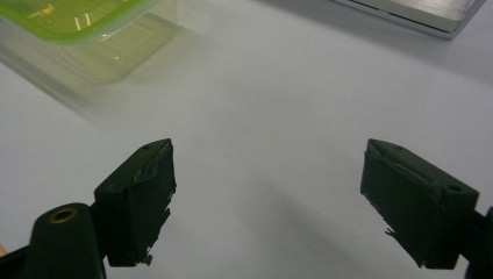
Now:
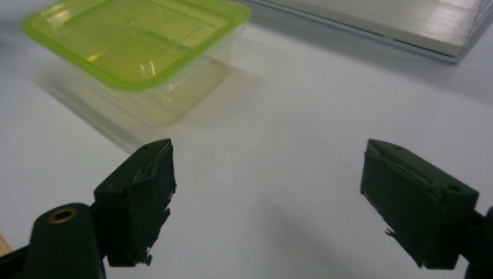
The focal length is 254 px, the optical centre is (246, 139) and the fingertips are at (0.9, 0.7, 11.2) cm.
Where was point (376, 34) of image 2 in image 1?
[371, 7]
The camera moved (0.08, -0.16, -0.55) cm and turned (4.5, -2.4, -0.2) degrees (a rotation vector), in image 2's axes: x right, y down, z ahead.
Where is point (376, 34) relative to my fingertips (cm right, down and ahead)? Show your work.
In image 1: (371, 7)
Lens distortion: small
With the camera's turn undone = (371, 7) rotated by (-4.5, 2.4, 0.2) degrees = (380, 29)
Parallax in y = 29 − 34 = -5 px, too small to triangulate
Depth by eye ≈ 23.3 cm
Right of the camera ≈ 12.1 cm
Down from the camera ≈ -9.7 cm
Offset = (right, down, depth) − fingertips = (12.1, -9.7, 23.3) − (0.9, 0.7, 11.2) = (11.2, -10.4, 12.1) cm
If I closed now, would that point be between the fingertips? no
